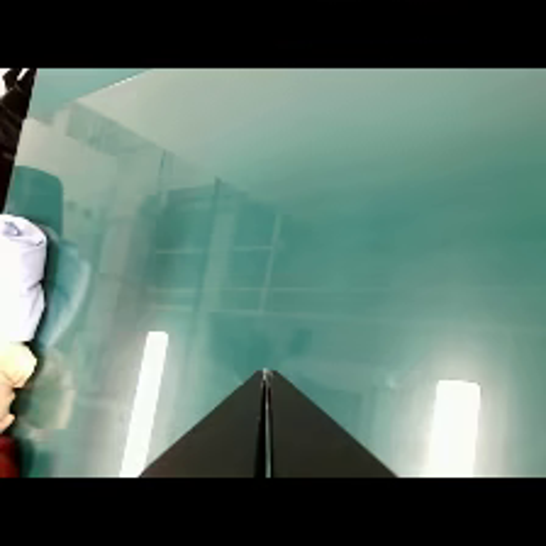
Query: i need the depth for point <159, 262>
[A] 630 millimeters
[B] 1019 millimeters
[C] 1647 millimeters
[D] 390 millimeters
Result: [A] 630 millimeters
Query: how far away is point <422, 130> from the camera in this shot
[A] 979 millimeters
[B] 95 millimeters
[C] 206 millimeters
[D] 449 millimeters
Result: [D] 449 millimeters
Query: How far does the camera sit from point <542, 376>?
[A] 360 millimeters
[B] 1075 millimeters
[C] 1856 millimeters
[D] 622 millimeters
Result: [A] 360 millimeters
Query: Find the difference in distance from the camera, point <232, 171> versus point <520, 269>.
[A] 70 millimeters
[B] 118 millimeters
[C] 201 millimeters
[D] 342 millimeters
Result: [C] 201 millimeters
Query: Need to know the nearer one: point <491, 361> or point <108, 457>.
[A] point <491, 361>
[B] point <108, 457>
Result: [A] point <491, 361>
